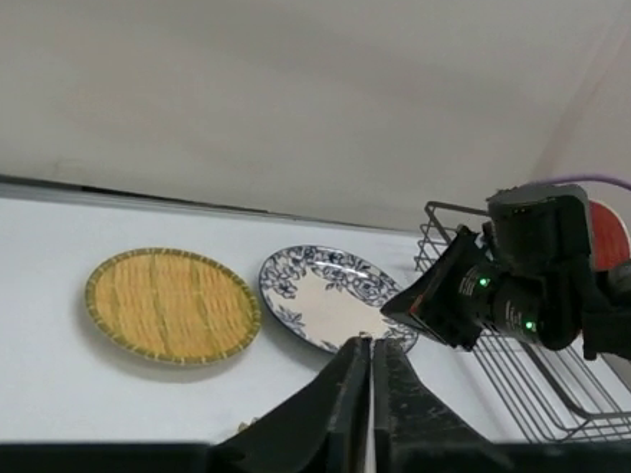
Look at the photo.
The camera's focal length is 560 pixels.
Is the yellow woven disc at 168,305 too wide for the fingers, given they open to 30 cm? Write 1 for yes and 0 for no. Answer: 0
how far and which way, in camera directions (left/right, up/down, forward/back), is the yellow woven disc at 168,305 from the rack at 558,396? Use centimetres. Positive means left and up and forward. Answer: (46.9, 13.2, -18.3)
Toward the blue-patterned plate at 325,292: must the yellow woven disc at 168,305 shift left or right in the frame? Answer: right
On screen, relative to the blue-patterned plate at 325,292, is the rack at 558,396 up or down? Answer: down
